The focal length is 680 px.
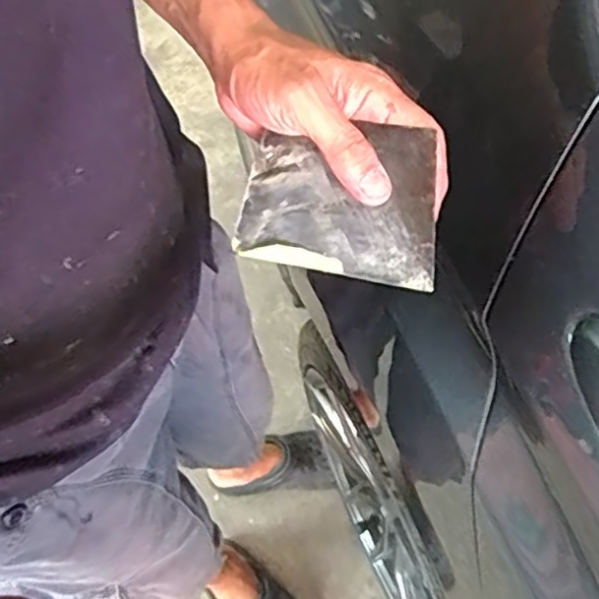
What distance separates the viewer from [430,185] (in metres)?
0.354

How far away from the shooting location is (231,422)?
0.851 metres

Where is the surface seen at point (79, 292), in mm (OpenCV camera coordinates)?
(-117, -4, 388)

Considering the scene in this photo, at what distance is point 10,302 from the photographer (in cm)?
33.9

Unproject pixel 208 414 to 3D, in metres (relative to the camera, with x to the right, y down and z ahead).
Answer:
(-0.105, 0.138, 0.837)

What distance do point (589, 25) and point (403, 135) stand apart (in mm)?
118

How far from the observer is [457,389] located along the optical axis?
0.468m

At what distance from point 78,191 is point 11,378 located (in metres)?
0.119

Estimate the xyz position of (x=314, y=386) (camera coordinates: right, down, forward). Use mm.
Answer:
(27, 130, 1033)

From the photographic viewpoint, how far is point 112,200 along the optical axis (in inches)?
14.51

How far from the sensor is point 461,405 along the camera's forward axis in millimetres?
466

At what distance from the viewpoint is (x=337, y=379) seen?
82.3cm

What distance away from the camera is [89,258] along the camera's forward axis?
1.186 feet

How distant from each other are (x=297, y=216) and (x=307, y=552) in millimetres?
973

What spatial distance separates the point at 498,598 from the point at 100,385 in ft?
1.370

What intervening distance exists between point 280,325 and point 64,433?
102.5cm

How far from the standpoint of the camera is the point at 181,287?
1.674ft

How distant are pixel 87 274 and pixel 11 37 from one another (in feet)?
0.455
